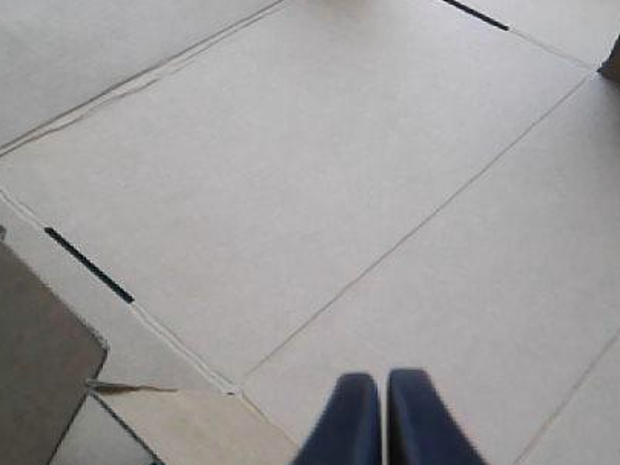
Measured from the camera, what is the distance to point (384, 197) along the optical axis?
14.05 inches

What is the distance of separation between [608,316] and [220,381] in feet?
0.531

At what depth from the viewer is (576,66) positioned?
1.361ft

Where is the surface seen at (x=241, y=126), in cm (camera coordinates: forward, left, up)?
(38.9, 3.4, 5.4)

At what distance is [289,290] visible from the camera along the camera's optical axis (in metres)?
0.324

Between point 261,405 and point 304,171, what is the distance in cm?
12.4

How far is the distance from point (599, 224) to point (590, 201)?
0.047 ft

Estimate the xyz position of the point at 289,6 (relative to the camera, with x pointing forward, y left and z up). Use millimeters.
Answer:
(453, 12, 134)

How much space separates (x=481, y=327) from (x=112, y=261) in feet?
0.525

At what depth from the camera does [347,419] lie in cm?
9.9

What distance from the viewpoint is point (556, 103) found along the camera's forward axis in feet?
1.298

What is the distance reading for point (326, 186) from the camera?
0.362 metres

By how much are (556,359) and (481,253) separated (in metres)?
0.059

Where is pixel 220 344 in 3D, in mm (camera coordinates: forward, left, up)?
(309, 36, -45)

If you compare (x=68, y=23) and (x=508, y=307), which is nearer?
(x=508, y=307)

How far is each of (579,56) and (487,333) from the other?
0.198 meters

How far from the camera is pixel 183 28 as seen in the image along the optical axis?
17.37 inches

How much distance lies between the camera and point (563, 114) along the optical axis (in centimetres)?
39.0

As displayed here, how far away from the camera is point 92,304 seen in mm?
325
